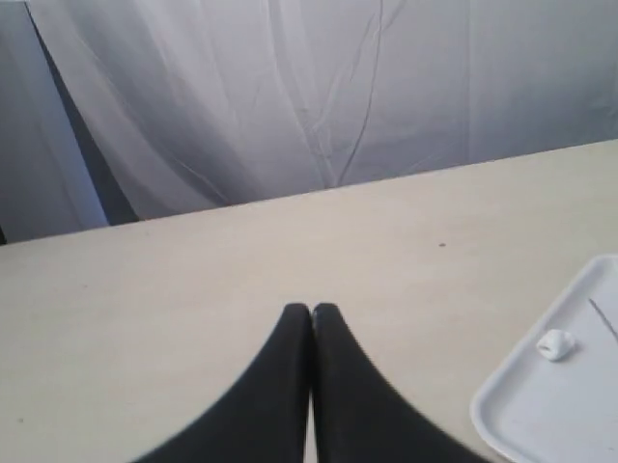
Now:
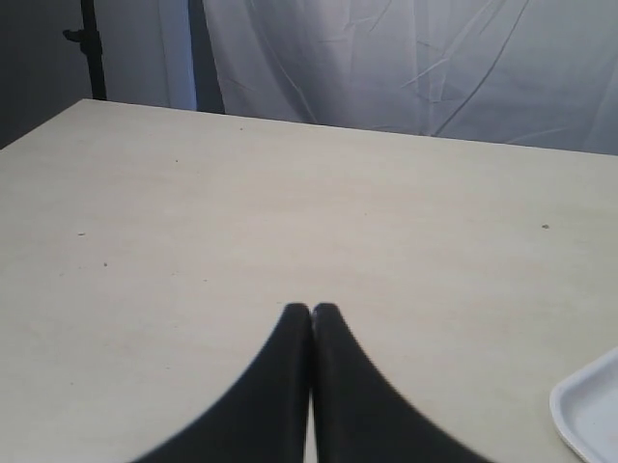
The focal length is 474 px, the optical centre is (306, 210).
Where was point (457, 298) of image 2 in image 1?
[375, 338]
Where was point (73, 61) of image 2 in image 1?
out of view
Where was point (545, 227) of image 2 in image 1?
[441, 245]
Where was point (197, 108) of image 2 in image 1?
[108, 223]
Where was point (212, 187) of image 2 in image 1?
[127, 301]
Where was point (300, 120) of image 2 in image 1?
[212, 205]
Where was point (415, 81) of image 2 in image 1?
[305, 142]
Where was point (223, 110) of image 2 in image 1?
[135, 217]
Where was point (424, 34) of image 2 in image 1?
[299, 101]
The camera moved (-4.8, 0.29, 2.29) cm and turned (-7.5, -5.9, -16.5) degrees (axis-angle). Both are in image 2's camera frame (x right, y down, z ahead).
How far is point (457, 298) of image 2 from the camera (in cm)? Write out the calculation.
Same point in image 1: (375, 338)
Lens distortion: small
Corrected for the turn = (375, 338) rotated by (7.5, 5.9, 16.5) degrees = (392, 297)
Parallax in x = 392 - 457 = -65 px
Pixels from centre = 392 - 306 = 86 px
Depth = (focal length * move right - pixels from centre * move ahead) / parallax = (474 * (-4.8) - 86 * 2.29) / (-65) = (-2275.2 - 196.94) / (-65) = -2472.14 / (-65) = 38.0 cm
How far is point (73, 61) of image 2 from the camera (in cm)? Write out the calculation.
Same point in image 1: out of view, so can't triangulate
Depth: about 85.6 cm
